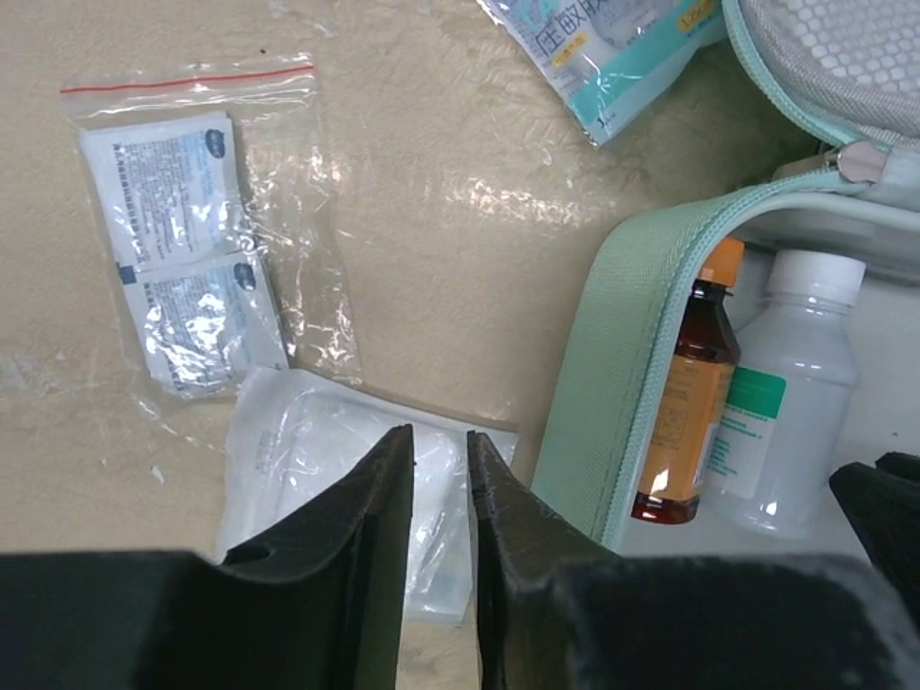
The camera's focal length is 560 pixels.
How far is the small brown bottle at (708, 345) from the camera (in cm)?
18.7
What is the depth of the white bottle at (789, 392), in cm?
19.1
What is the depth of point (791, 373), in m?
0.187
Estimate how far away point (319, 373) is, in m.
0.222
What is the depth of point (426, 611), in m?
0.239
